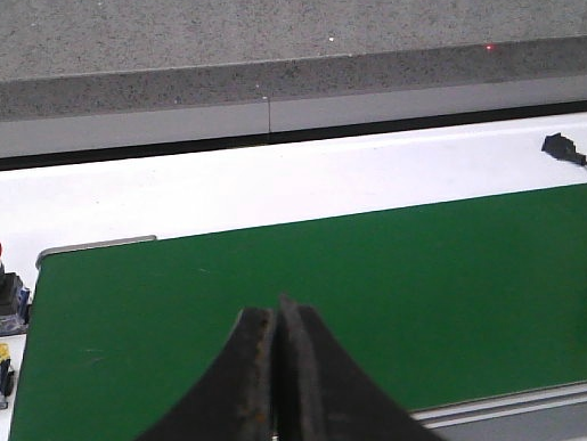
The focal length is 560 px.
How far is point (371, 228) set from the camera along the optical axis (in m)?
0.389

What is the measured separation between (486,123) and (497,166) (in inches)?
2.88

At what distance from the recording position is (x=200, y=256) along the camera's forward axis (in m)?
0.370

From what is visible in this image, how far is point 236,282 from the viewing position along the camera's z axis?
355 mm

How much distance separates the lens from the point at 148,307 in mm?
341

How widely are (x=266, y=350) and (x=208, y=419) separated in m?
0.027

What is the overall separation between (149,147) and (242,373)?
1.648ft

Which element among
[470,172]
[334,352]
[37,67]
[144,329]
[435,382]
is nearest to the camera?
[334,352]

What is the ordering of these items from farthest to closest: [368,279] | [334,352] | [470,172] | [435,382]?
1. [470,172]
2. [368,279]
3. [435,382]
4. [334,352]

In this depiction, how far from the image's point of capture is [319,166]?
1.796ft

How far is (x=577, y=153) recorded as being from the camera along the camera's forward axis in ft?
1.793

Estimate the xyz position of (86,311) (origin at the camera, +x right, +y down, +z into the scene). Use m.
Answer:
(-0.126, 0.055, 0.337)

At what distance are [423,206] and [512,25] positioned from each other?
264 mm

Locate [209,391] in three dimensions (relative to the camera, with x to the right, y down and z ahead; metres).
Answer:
(-0.012, 0.024, 0.080)

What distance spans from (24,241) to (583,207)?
0.439 m

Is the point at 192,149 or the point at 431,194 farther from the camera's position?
the point at 192,149

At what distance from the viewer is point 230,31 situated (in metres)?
0.546

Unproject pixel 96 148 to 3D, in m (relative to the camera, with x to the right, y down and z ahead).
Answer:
(-0.196, -0.071, 0.551)

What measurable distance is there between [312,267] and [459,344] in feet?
0.327

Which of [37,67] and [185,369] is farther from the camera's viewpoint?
[37,67]

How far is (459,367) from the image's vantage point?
31.3cm

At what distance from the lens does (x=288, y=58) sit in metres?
0.508

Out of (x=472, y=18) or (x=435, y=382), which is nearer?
(x=435, y=382)
